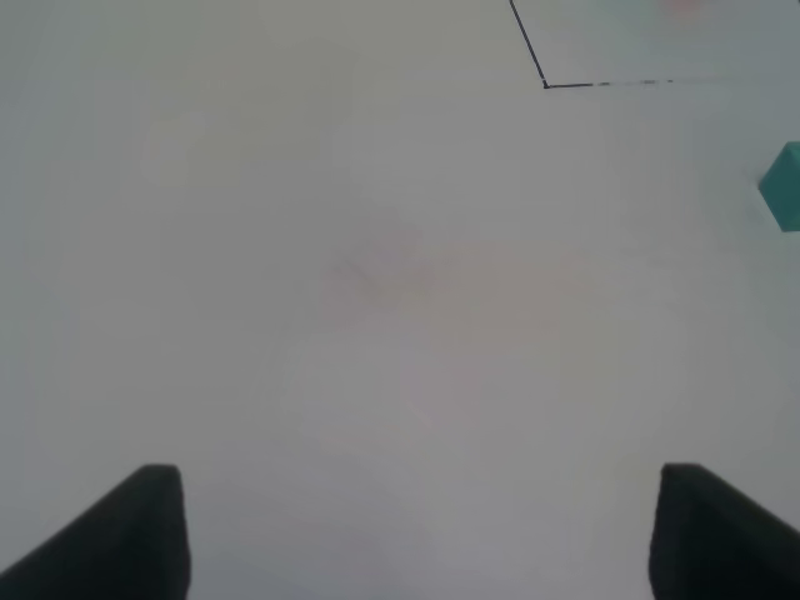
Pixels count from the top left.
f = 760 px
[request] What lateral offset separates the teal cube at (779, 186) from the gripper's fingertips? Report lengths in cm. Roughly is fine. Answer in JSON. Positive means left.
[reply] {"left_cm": -23}
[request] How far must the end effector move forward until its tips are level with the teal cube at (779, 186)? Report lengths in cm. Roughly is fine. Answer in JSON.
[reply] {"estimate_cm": 35}
